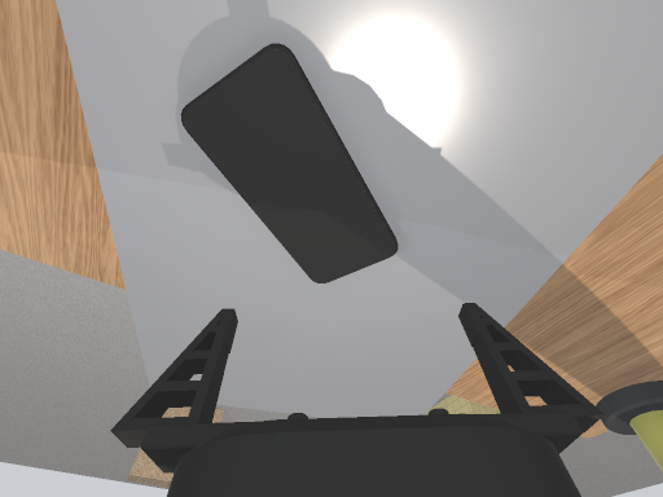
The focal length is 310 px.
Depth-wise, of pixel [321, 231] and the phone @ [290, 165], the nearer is the phone @ [290, 165].
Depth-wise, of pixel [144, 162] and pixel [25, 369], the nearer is pixel [144, 162].
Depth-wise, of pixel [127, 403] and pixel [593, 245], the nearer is pixel [593, 245].
